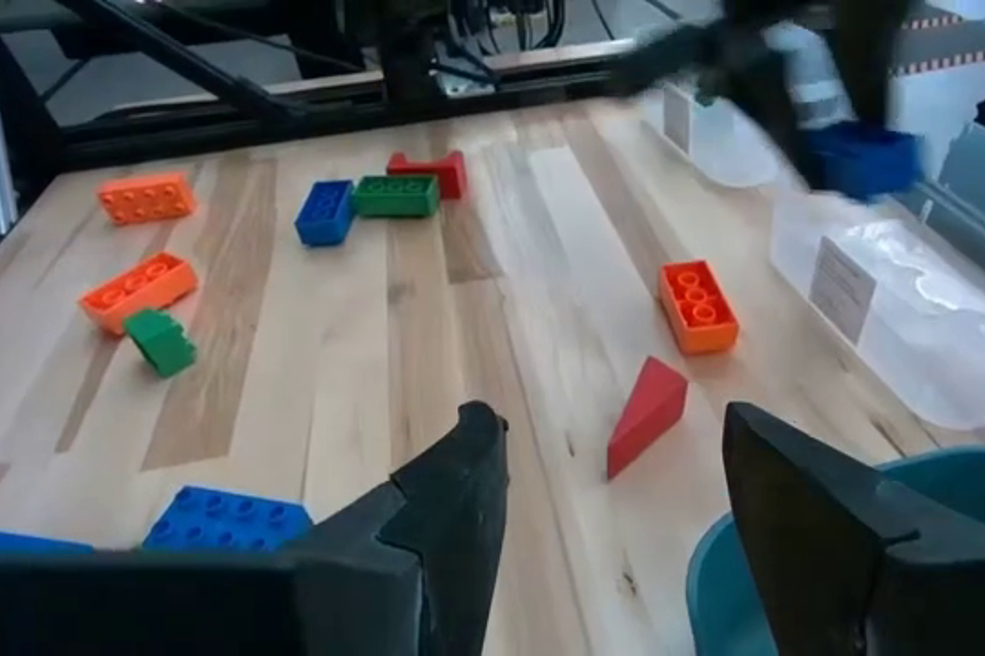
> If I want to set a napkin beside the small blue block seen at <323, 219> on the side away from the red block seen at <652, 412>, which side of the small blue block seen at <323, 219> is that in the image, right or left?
Left.
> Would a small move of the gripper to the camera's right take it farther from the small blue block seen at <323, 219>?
Yes.
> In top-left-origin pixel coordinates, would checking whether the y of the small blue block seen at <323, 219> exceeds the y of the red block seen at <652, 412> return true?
No.
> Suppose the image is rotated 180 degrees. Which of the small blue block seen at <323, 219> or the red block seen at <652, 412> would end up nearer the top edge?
The red block.
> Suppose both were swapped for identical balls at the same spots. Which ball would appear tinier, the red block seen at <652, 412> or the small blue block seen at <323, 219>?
The small blue block.
